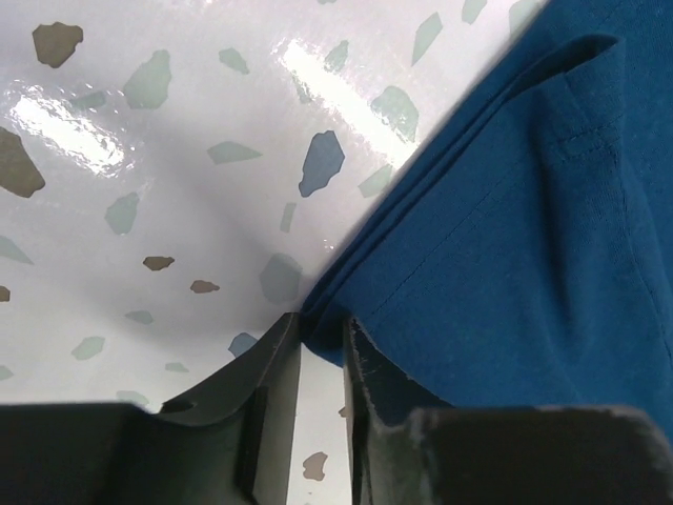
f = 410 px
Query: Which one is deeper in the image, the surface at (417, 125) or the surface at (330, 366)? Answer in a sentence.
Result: In this photo, of the surface at (330, 366) and the surface at (417, 125), the more distant one is the surface at (417, 125).
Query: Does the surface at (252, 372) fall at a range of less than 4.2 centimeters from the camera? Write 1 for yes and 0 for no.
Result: 0
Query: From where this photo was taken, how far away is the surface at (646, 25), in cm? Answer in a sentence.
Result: From the lens, the surface at (646, 25) is about 13.8 centimeters away.
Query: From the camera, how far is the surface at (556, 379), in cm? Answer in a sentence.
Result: The scene depth at the surface at (556, 379) is 19.6 centimeters.
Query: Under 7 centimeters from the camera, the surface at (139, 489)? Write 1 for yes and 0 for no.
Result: 1
